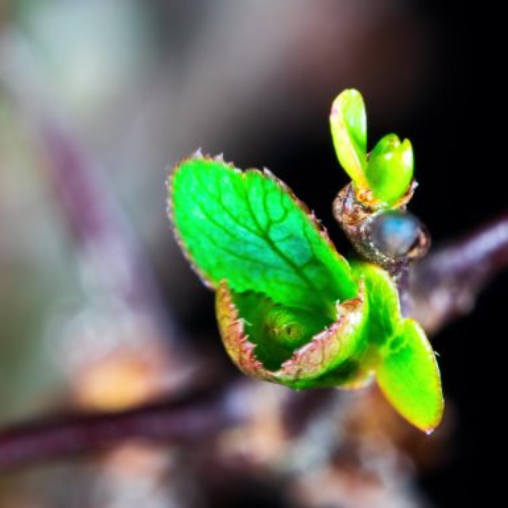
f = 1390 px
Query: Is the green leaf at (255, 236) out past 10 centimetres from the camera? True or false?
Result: False
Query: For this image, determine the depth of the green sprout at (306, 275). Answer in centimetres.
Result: About 8.1 centimetres.
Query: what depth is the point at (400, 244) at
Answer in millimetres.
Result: About 74 millimetres.
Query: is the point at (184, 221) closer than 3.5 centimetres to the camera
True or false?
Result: False
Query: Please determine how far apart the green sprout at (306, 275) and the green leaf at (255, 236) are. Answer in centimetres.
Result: It's about 0.4 centimetres.
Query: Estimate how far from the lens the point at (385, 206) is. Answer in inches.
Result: Roughly 3.0 inches.
